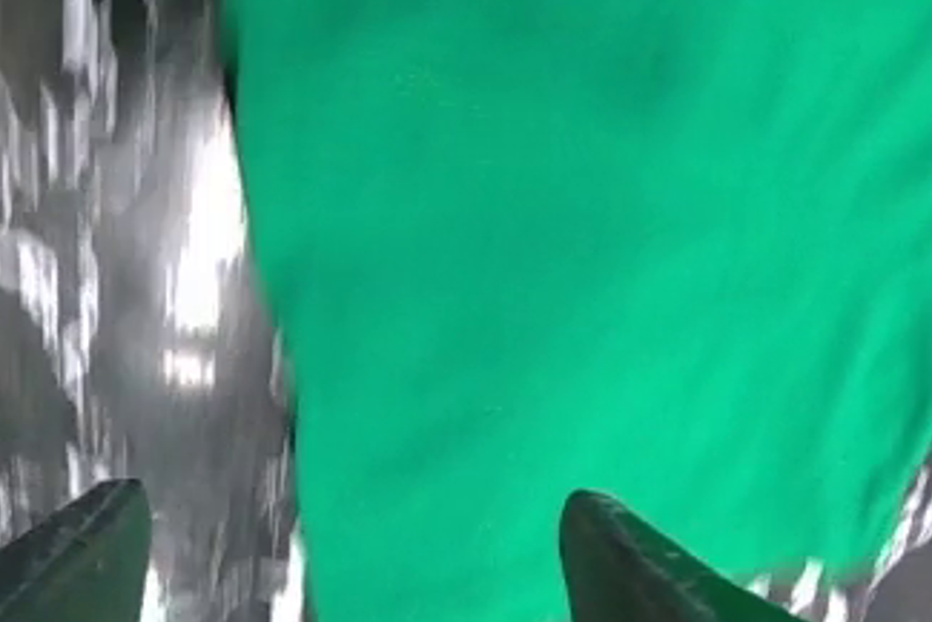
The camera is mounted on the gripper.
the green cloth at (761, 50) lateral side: Right
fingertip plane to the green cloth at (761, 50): 118 millimeters
